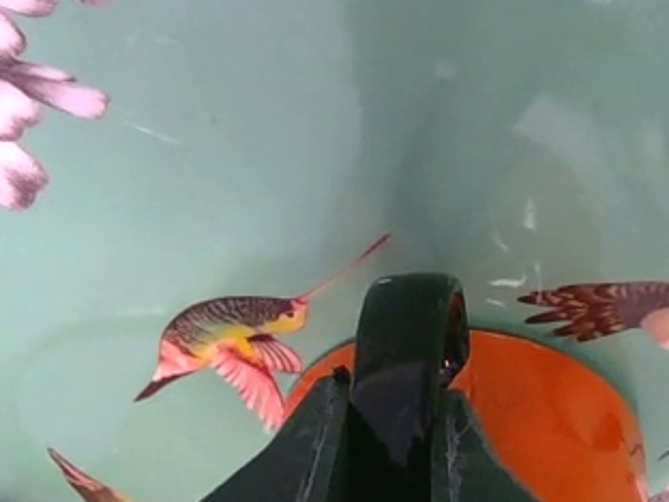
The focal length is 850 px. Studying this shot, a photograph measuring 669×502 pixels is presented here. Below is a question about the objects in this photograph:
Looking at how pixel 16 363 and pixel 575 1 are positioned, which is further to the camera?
pixel 16 363

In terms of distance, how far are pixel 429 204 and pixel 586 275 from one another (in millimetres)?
35

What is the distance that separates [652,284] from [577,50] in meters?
0.054

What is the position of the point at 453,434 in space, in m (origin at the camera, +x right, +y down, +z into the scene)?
(0.016, 0.025, 0.113)

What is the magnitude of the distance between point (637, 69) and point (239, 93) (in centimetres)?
6.6

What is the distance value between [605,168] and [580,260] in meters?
0.022

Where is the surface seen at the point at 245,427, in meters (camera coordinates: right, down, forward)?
(-0.022, 0.044, 0.212)

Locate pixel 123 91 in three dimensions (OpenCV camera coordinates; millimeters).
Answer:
(-35, -27, 150)

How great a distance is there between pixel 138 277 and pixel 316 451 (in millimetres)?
84

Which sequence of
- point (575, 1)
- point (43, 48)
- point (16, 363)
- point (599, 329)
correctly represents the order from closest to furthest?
point (575, 1) → point (43, 48) → point (599, 329) → point (16, 363)

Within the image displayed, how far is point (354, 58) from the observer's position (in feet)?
0.455

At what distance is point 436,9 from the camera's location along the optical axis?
5.15 inches

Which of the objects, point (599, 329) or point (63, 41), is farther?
point (599, 329)

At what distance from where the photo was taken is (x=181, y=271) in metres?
0.177

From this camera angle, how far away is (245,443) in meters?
0.216

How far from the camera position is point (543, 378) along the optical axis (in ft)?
0.550

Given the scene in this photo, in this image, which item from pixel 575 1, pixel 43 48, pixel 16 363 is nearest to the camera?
pixel 575 1

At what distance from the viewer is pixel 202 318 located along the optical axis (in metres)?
0.186

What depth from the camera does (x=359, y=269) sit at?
6.68 inches

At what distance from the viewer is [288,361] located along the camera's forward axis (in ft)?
0.630

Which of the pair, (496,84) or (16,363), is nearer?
(496,84)

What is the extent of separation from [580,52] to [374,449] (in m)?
0.069

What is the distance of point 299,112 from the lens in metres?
0.147
